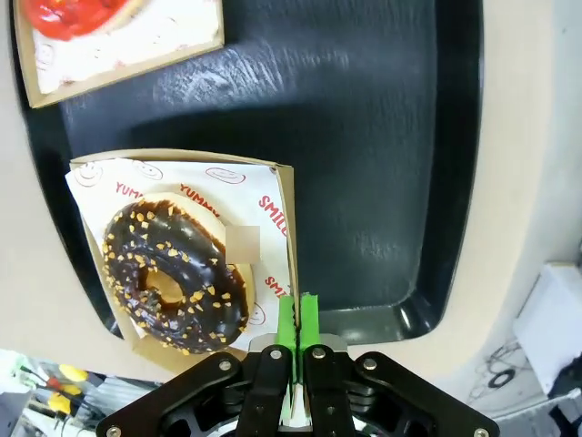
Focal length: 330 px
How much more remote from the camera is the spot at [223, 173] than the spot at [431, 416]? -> About 0.061 m further away.
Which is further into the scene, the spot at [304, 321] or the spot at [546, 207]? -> The spot at [546, 207] lies farther out.
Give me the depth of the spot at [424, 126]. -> It's 0.188 m away.
